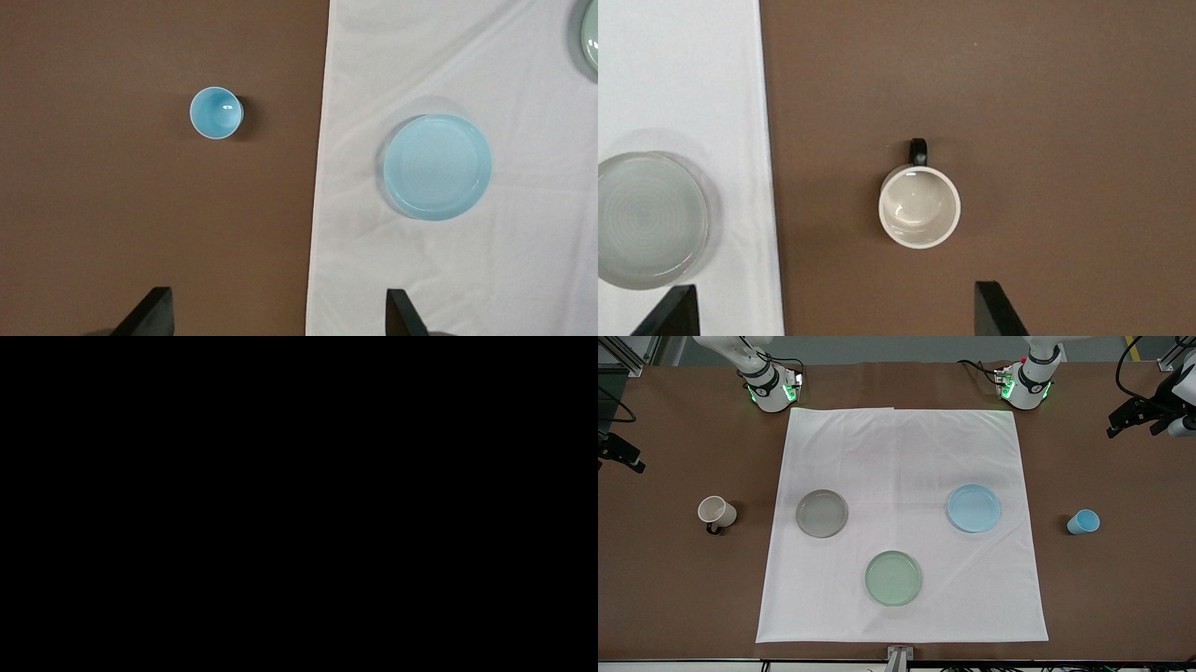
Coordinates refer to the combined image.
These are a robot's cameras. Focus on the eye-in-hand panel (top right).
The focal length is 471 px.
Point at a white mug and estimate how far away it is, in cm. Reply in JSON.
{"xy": [919, 208], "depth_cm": 61.9}
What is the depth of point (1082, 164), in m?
0.617
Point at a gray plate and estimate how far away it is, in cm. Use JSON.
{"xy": [641, 218], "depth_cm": 62.4}
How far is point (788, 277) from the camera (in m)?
0.627
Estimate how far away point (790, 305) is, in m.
0.627
